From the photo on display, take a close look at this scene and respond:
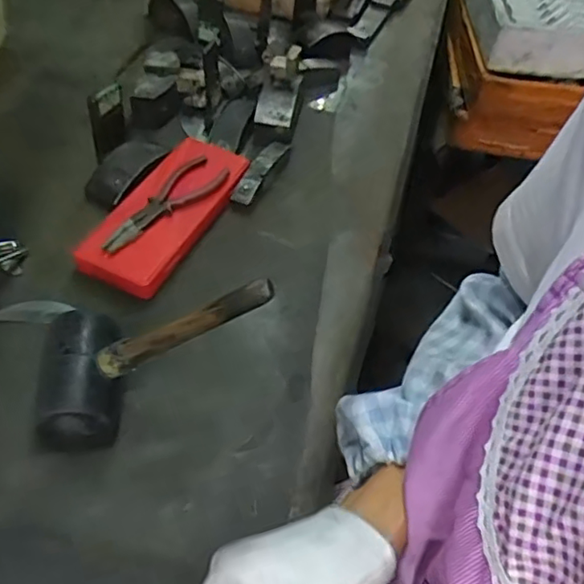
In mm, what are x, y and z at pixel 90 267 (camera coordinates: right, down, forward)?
(-222, -27, 643)

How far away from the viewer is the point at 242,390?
587 millimetres

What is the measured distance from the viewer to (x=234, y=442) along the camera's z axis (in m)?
0.546

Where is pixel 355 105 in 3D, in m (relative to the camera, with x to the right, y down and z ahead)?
(0.100, -0.296, 0.977)

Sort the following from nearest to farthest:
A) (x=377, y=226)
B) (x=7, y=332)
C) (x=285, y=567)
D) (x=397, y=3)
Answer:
(x=285, y=567)
(x=7, y=332)
(x=377, y=226)
(x=397, y=3)

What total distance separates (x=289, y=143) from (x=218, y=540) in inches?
21.81

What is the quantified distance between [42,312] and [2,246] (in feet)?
0.322

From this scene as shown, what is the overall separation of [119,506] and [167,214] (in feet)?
1.127

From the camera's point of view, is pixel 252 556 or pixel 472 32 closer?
pixel 252 556

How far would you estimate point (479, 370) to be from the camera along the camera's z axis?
10.39 inches

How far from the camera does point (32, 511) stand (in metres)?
0.458

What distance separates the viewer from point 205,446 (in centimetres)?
54.0

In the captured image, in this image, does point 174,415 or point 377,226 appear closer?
point 174,415

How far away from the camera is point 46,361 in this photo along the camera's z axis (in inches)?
19.01

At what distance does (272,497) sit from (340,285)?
0.257 meters

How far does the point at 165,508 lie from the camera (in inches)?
19.13

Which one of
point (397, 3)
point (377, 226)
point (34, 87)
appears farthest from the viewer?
point (397, 3)

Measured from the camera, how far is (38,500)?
1.527 ft

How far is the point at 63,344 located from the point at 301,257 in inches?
12.71

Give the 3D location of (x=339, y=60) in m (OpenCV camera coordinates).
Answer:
(0.080, -0.395, 1.053)

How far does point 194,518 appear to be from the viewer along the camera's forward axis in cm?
48.7

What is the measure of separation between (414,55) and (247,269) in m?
0.702

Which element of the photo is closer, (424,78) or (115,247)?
(115,247)
